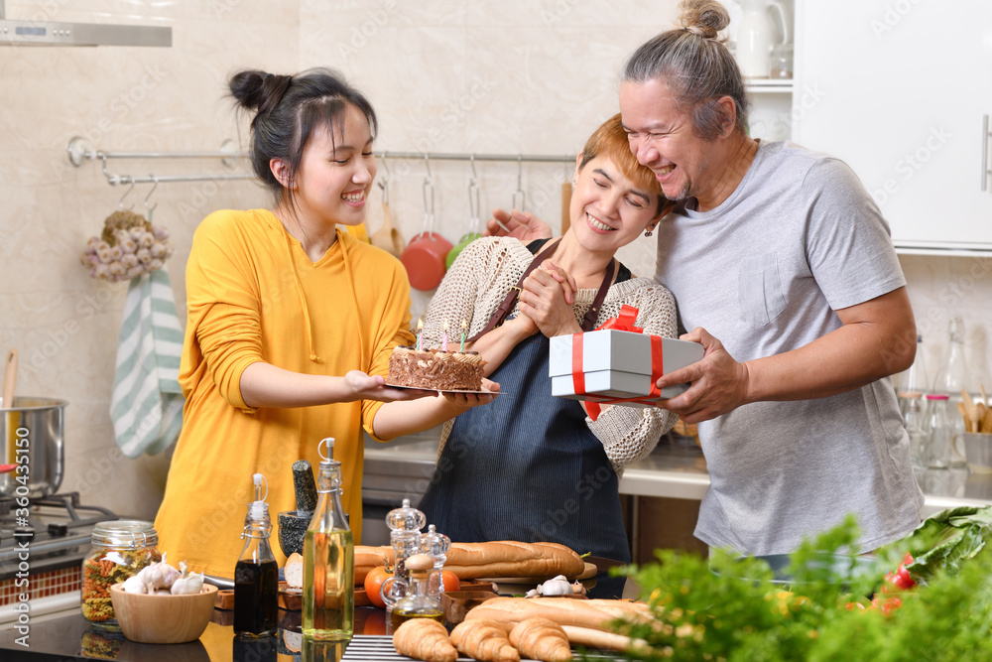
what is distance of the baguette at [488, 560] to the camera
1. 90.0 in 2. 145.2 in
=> 1
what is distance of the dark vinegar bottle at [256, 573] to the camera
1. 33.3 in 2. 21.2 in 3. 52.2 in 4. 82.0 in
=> 4
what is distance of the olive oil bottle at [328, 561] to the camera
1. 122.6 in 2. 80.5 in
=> 2
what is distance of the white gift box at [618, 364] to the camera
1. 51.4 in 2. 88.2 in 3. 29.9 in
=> 2
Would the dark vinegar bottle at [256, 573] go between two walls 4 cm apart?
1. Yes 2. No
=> 2
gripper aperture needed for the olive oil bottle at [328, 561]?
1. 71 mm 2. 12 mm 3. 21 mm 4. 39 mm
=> 1
